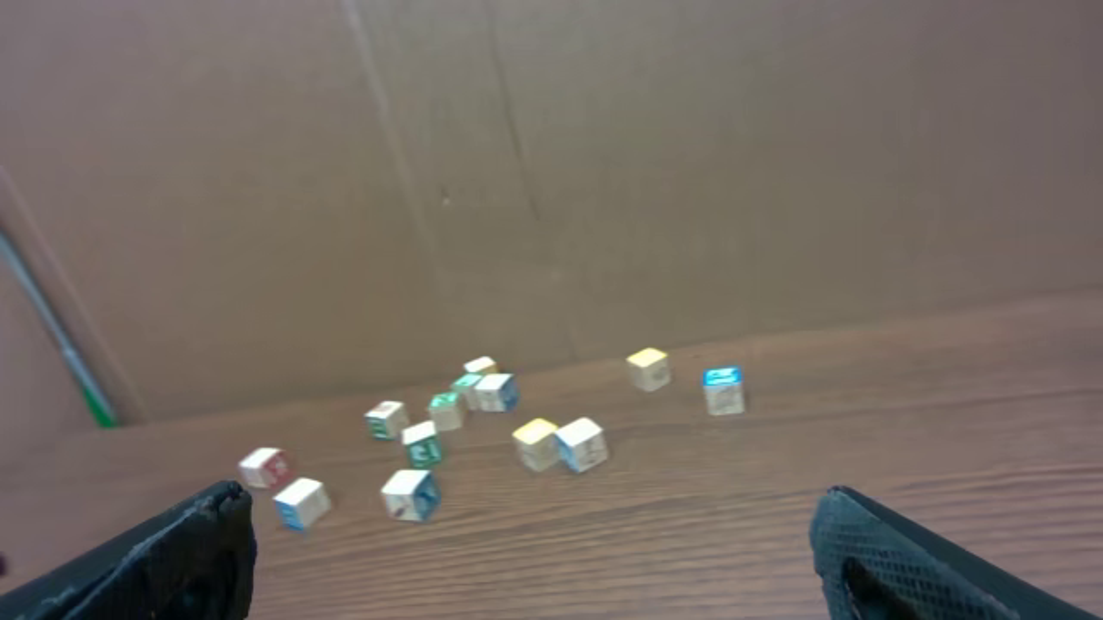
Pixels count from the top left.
> When adding a border on one side to centre the small letter cube at 721,381, which side is left without a border, right or left?
left
> If the gripper is at the image centre, which way, left or right, must it move in the image to reach the small letter cube at 721,381?
right
